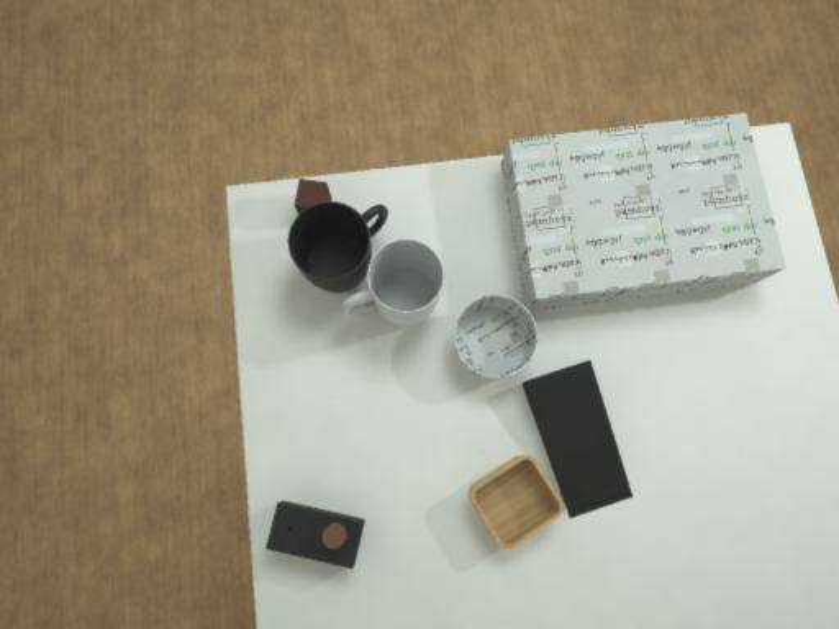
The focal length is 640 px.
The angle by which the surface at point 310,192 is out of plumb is 90 degrees.
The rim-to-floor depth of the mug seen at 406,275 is 3.3 inches.
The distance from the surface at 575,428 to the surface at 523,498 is 3.5 inches.
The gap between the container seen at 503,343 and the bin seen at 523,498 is 3.1 inches.
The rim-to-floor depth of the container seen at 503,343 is 1.5 inches.
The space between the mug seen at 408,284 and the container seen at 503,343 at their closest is 1.0 inches.
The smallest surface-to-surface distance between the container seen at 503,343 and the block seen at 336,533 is 7.1 inches.
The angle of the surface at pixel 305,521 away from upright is 90 degrees.
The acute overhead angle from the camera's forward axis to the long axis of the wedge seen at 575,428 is 22 degrees.
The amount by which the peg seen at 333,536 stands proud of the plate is 0.5 inches.
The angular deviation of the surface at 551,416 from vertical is 78 degrees.
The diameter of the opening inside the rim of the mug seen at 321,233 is 3.0 inches.
